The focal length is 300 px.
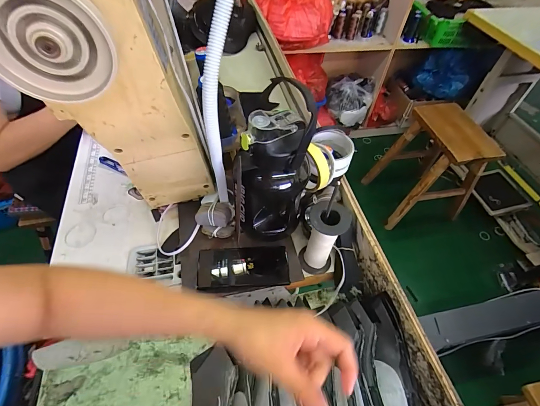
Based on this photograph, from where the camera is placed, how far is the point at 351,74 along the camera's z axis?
76.40 inches

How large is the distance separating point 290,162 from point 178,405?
0.38m

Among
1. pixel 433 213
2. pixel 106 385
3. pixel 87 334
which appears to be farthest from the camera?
pixel 433 213

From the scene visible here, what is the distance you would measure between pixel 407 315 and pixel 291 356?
0.24 meters

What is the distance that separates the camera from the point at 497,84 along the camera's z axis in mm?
1680

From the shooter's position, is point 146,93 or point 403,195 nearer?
point 146,93

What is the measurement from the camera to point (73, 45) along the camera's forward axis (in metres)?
0.28

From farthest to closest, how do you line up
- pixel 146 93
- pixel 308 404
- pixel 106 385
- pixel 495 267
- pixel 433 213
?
pixel 433 213 > pixel 495 267 > pixel 106 385 > pixel 146 93 > pixel 308 404

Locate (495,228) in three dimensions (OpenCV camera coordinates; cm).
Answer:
(123.4, 13.8, 161.5)

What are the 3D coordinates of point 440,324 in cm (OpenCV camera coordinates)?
(57.7, 41.1, 99.7)

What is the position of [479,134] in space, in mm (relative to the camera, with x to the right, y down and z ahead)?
(939, -305, 1320)

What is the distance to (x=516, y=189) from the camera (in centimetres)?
166.2

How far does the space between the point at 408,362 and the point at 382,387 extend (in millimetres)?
57

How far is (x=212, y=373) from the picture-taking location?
1.420 feet

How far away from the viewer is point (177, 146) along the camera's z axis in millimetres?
477

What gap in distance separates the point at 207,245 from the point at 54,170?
0.45 meters

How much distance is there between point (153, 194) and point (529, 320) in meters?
1.30

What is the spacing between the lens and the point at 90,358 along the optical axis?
44.9cm

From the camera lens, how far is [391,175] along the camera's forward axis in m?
1.72

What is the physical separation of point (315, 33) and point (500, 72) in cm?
106.2

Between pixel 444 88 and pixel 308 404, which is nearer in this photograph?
pixel 308 404

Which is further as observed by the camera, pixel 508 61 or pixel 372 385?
pixel 508 61

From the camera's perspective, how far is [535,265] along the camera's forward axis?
135.8cm
